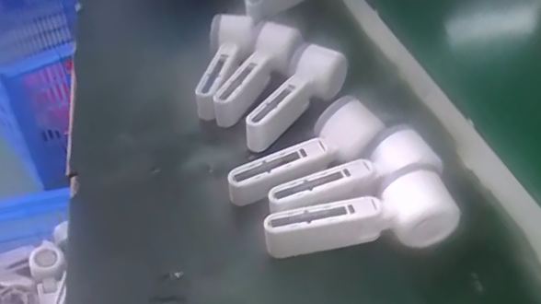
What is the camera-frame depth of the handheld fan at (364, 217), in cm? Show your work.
Opposite edges: (269, 253), (453, 198)
Actual size parallel to the image plane: about 16.5 cm
Apparent size = sqrt((453 - 269)^2 + (253 - 198)^2) = 192 px
Focal length: about 520 px
Depth = focal length * actual size / apparent size = 520 * 16.5 / 192 = 44.7 cm
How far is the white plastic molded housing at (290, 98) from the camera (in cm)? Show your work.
Opposite edges: (333, 49), (253, 151)
Actual size parallel to the image plane: about 14.0 cm
Apparent size = sqrt((333 - 253)^2 + (151 - 49)^2) = 130 px
Depth = focal length * actual size / apparent size = 520 * 14.0 / 130 = 56.0 cm
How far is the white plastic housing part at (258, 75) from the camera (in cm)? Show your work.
Opposite edges: (290, 27), (220, 126)
Actual size parallel to the image plane: about 14.1 cm
Apparent size = sqrt((290 - 220)^2 + (126 - 27)^2) = 121 px
Depth = focal length * actual size / apparent size = 520 * 14.1 / 121 = 60.6 cm
